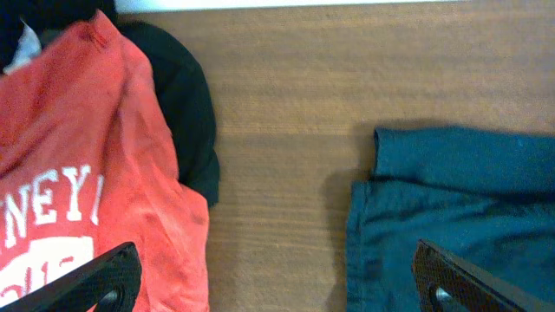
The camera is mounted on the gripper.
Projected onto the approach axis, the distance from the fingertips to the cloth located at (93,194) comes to 4.4 inches.
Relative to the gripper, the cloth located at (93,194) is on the left.
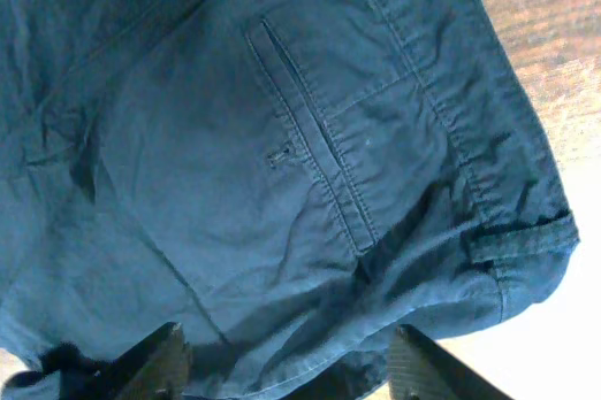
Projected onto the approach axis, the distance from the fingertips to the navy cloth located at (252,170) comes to 5.5 inches.
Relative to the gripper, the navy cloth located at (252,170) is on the left.
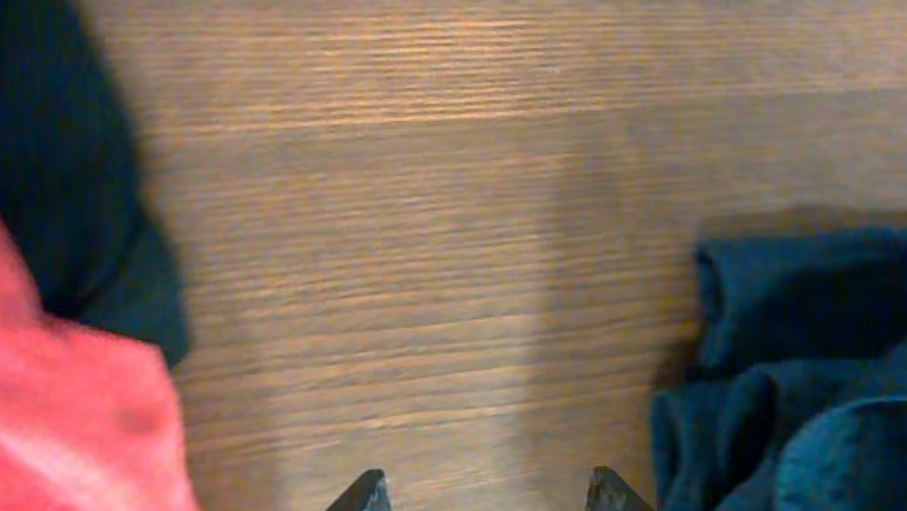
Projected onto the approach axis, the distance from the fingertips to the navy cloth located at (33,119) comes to 3.5 inches.
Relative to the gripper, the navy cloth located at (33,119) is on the left.
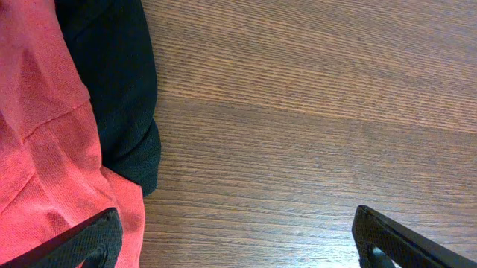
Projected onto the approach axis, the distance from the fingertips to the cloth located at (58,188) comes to 0.9 inches.
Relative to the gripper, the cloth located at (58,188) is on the left.
